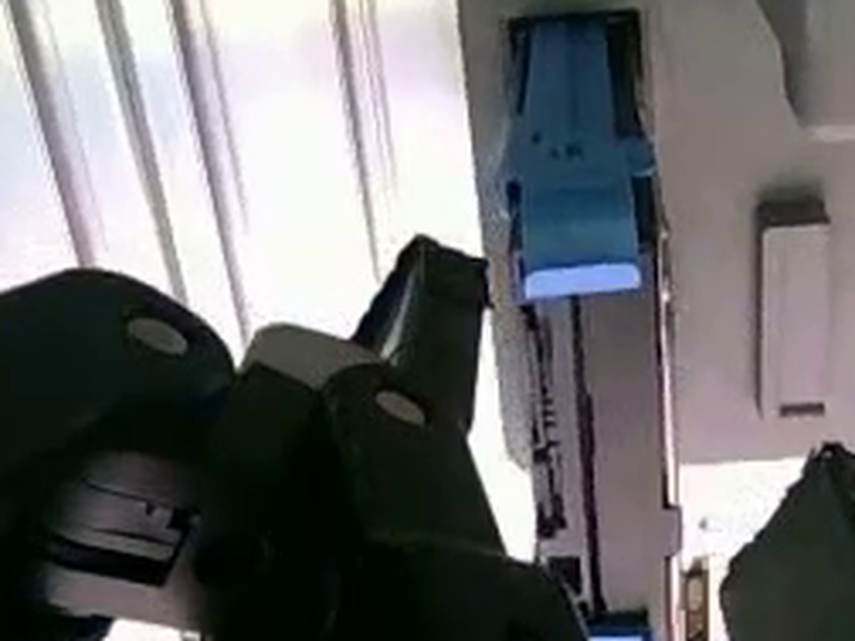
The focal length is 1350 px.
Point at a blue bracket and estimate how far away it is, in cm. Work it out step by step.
Pixel: (571, 171)
Opposite edges: (503, 159), (653, 159)
Size in pixels = 653 - 503 = 150 px
Physical size: about 2.4 cm
Distance = focal length * physical size / size in pixels = 1350 * 2.4 / 150 = 21.6 cm
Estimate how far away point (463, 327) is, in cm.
13.6
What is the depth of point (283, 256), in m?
0.36
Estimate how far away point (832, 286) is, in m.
0.35
